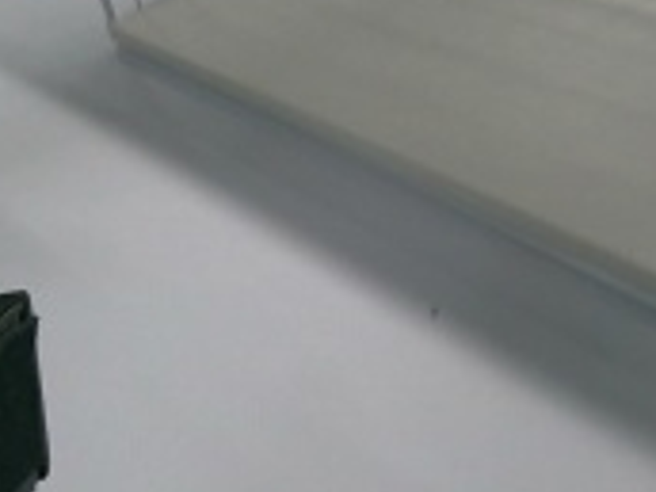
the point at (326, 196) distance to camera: 309 mm
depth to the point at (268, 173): 324 mm
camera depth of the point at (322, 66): 347 mm
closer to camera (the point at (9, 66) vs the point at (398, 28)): The point at (398, 28)
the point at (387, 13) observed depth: 372 mm
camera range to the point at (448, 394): 237 mm
